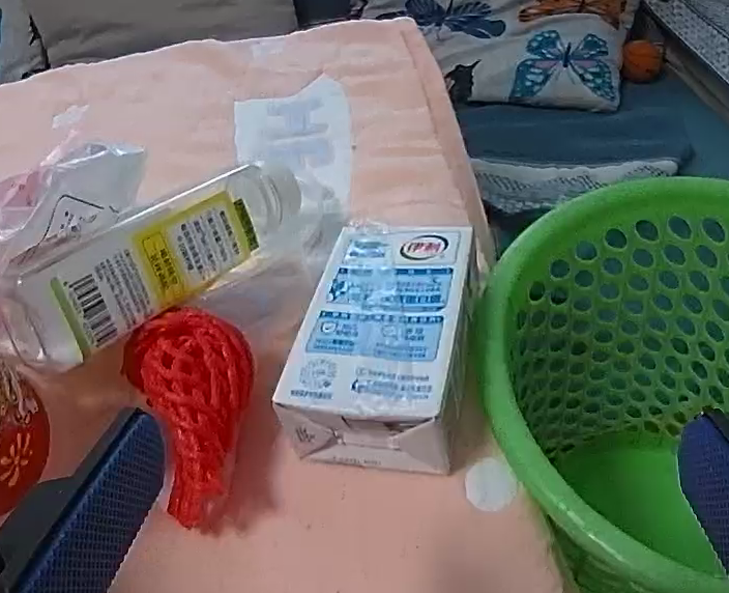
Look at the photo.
### At what distance from the camera does the surface at (264,307) appear in centimetres? Number only.
29.4

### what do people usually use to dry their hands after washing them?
a towel

### Now find how far the surface at (212,249) is from the green perforated basket at (728,292). Give it in centimetres. Number only.
31.3

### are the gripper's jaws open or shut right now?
the gripper is open, with its jaws spread wide apart.

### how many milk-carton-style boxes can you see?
just one

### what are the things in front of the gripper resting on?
they're on a surface covered with a soft peach-pink cloth.

